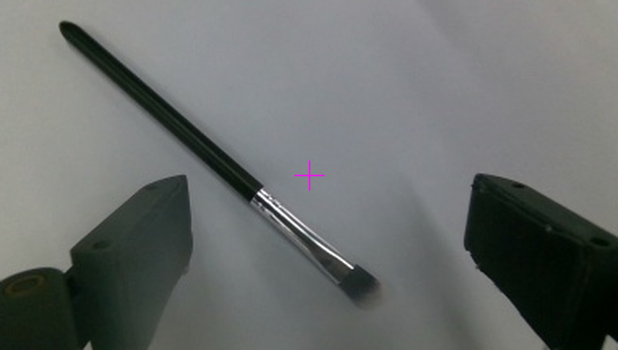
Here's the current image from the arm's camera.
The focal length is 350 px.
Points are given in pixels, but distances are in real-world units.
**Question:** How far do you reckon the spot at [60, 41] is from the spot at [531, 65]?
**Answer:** It's about 18.5 centimetres.

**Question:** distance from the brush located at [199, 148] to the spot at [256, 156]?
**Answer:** The distance is about 2.1 centimetres.

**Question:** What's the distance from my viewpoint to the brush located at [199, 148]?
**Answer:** 12.3 centimetres.

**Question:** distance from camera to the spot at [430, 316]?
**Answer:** Estimated at 11.9 centimetres.

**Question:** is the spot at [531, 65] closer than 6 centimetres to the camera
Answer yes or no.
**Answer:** no

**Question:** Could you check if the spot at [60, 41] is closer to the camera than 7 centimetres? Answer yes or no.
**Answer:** no

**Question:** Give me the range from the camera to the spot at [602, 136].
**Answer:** I'd say 13.4 centimetres.

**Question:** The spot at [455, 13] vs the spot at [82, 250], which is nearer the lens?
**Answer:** the spot at [82, 250]

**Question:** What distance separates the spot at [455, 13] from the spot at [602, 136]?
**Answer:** 7.2 centimetres

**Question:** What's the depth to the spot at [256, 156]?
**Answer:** Depth: 12.8 centimetres.

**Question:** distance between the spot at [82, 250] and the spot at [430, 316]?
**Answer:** Straight line: 10.6 centimetres.

